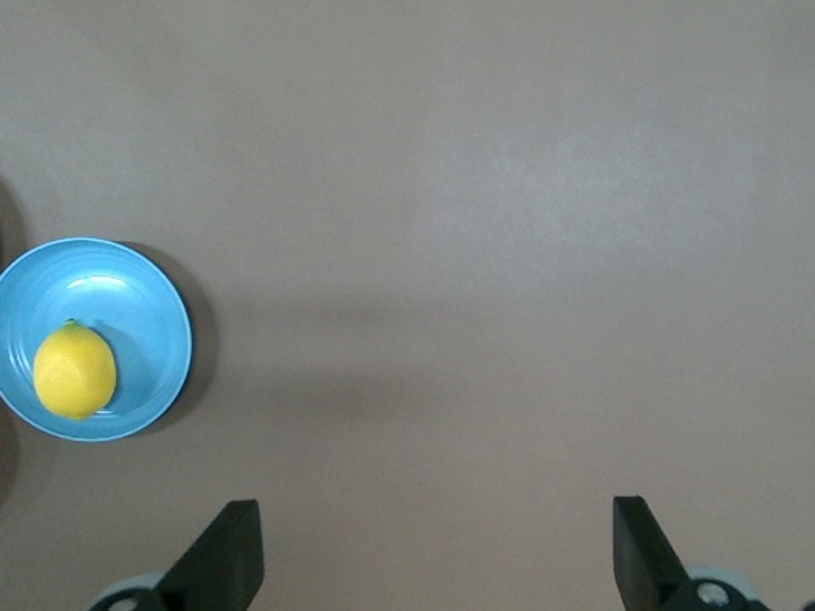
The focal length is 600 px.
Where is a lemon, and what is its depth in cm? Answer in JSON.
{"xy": [75, 375], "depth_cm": 52.8}
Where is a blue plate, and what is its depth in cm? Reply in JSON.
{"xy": [101, 285], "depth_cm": 57.7}
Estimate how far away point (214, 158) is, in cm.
57.9
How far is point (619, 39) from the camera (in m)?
0.577
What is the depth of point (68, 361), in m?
0.526
